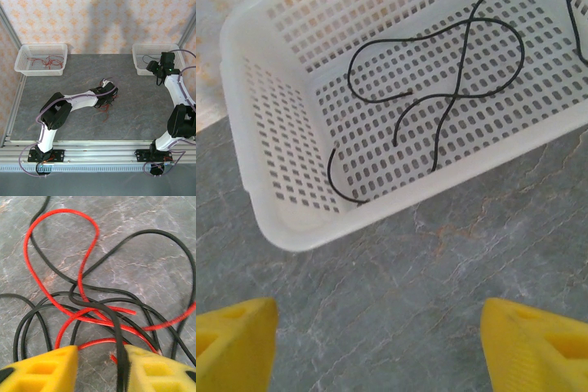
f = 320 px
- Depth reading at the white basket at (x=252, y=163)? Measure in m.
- about 0.238 m
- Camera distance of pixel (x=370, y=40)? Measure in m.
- about 0.370 m
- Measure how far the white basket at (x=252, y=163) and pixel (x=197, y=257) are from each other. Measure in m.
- about 0.192 m
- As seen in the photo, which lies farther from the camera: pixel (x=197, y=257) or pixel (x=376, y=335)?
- pixel (x=197, y=257)
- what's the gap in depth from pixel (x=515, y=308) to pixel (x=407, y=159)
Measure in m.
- about 0.230 m
